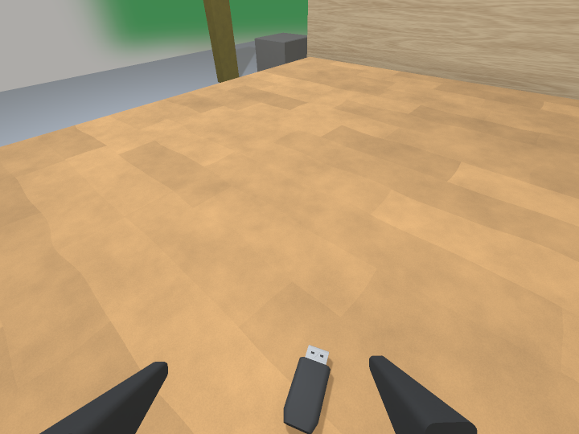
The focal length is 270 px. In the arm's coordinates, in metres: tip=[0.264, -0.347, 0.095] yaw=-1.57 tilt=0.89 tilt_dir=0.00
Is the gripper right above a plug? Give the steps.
Plug: at (307, 391)
Where the gripper would land if it went straight down: (276, 405)
Offset right in the image ≈ 0.019 m
Offset up in the image ≈ 0.005 m
Image right, in the arm's axes = (cos(yaw), sin(yaw)) = (cos(-1.57), sin(-1.57)) = (0.001, -1.000)
Image up, in the arm's axes = (-sin(yaw), cos(yaw)) = (1.000, 0.001)
Move = offset right * image right + offset up * image up = 0.019 * (0.001, -1.000) + 0.005 * (1.000, 0.001) = (0.005, -0.019) m
Goal = tip + move = (0.264, -0.347) + (0.005, -0.019) = (0.269, -0.366) m
Length of the move = sqrt(0.005^2 + (-0.019)^2) = 0.01965 m
Lined up (within 0.02 m)? 0.01965 < 0.02, so yes
